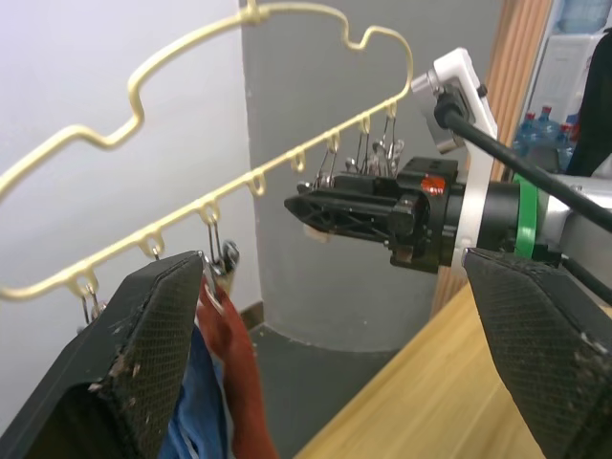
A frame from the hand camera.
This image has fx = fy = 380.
* **camera range to the spot at 463,396:** 38 cm
* **further back: the spot at 406,225 or the spot at 185,295:** the spot at 406,225
* **depth at the spot at 452,257:** 20 cm
* **depth at the spot at 579,423:** 6 cm
* **the spot at 521,74 camera depth:** 56 cm
* **the spot at 368,191 camera distance:** 21 cm
